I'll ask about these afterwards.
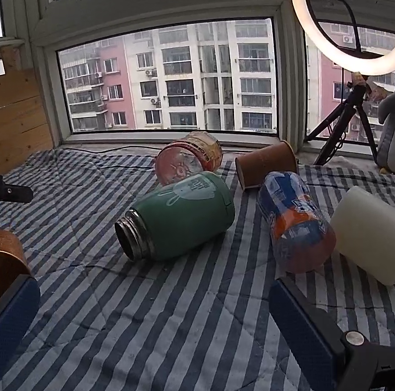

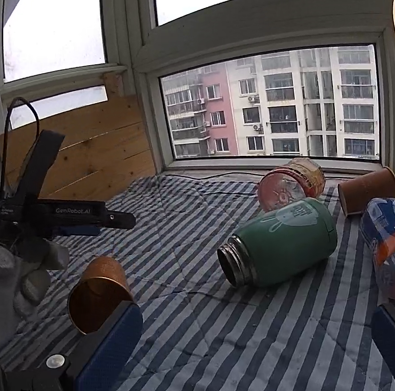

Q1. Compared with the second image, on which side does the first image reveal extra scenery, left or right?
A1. right

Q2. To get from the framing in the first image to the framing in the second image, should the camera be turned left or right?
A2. left

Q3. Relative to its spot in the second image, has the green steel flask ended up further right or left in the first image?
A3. left

